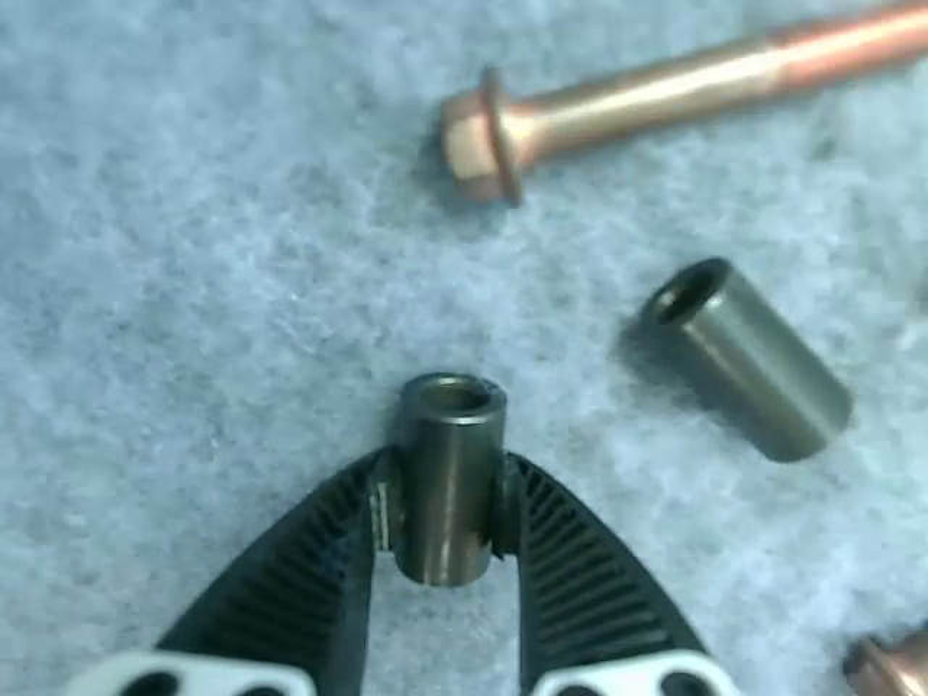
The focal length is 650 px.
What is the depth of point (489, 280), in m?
0.110
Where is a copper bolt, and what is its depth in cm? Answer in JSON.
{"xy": [495, 137], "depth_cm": 8.8}
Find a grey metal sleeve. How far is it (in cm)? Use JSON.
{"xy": [722, 337], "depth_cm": 9.8}
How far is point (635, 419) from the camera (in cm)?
11.9
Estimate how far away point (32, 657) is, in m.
0.142
